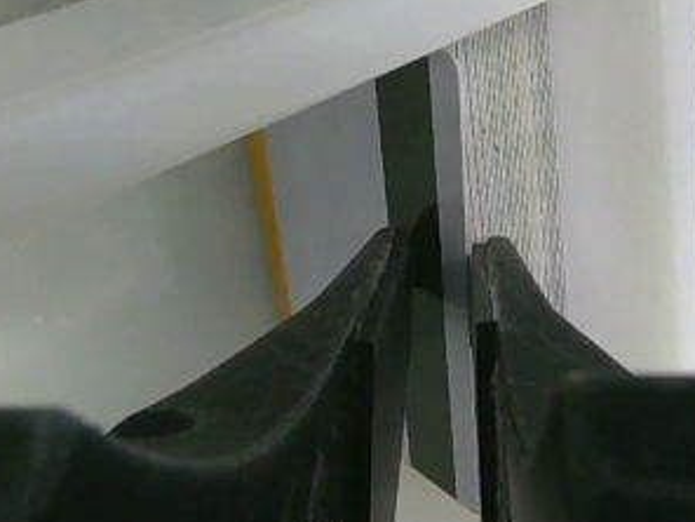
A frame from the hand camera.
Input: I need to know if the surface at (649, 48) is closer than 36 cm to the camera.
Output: Yes.
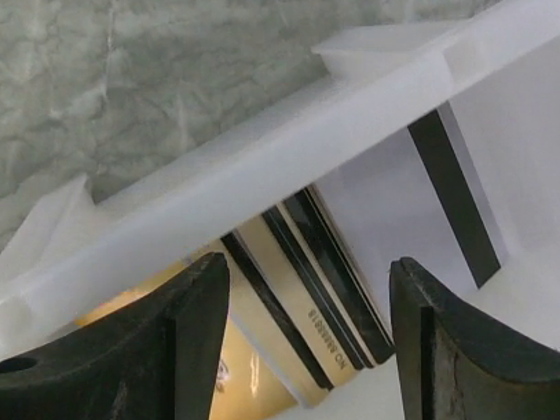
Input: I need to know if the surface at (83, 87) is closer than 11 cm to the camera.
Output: No.
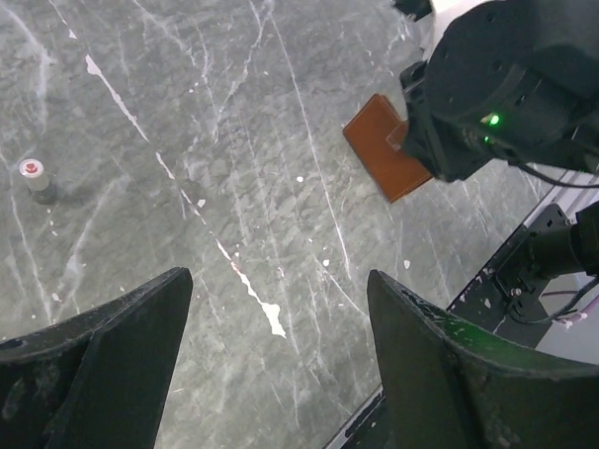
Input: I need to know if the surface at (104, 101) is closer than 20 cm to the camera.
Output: No.
